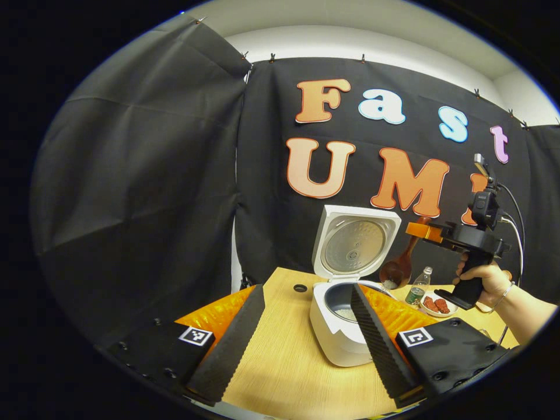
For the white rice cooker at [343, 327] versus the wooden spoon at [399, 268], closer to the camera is the white rice cooker.
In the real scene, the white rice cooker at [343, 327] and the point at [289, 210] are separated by 28.1 in, point to point.
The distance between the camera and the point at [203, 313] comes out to 3.7 in.
